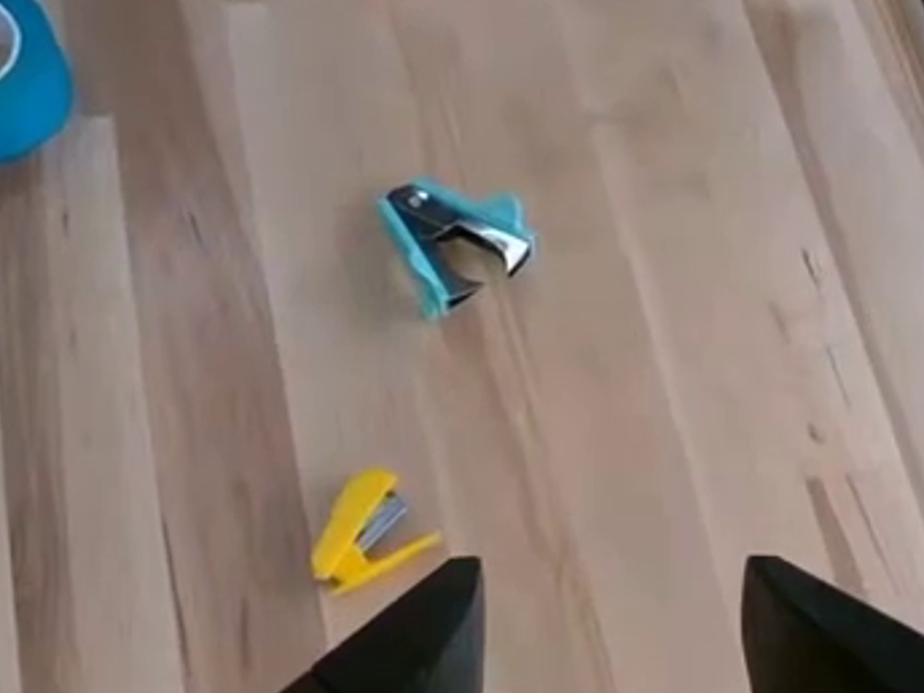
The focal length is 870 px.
**my fingertips and the teal staple remover at column 433, row 216, less than 10 centimeters apart?**
Nope

**left or right to line up w/ the yellow stapler at column 369, row 511?**
Left

**Measured only along the gripper's pointing direction, how far away from the fingertips is the yellow stapler at column 369, row 511, in centimetres?**
15.3 centimeters

